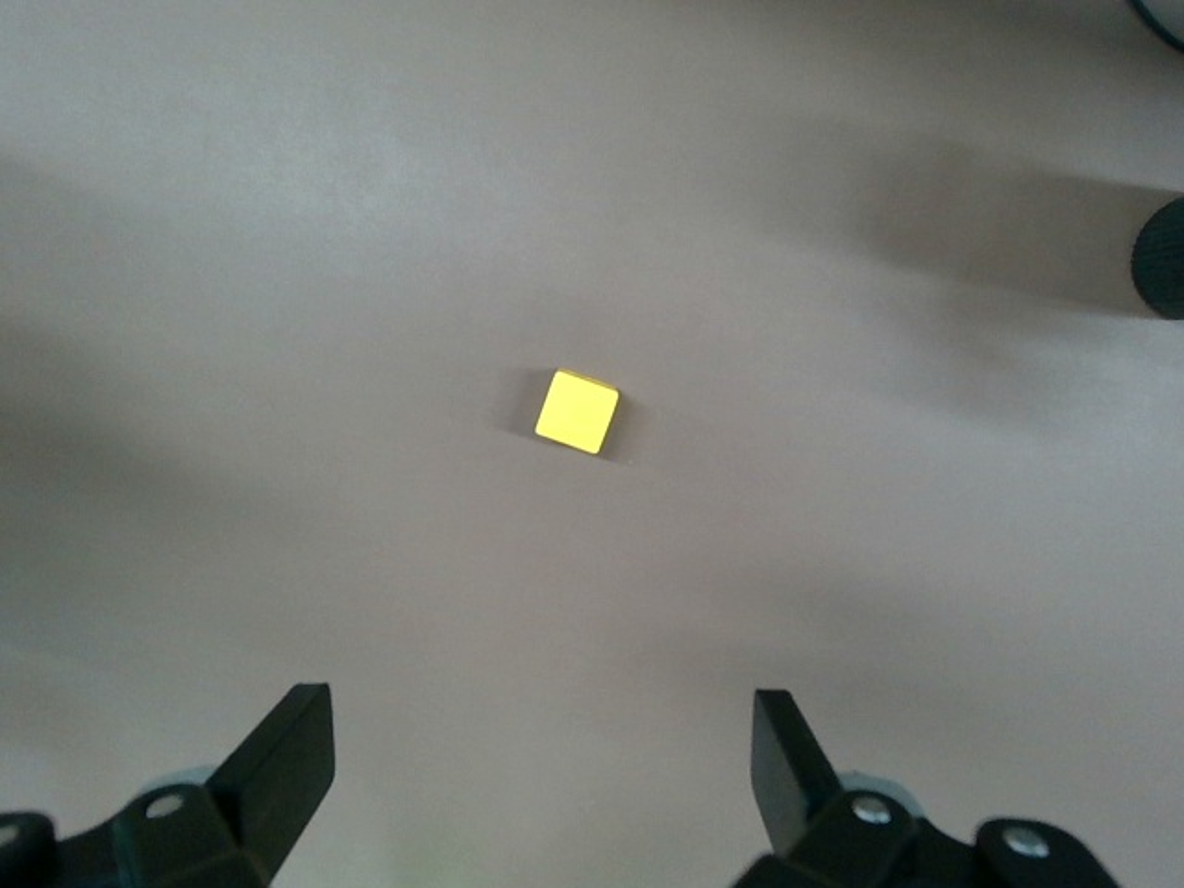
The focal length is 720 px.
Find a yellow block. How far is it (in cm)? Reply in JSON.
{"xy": [578, 407], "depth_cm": 52.4}
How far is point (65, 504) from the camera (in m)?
0.59
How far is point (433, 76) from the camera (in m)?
0.53
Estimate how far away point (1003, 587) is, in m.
0.59
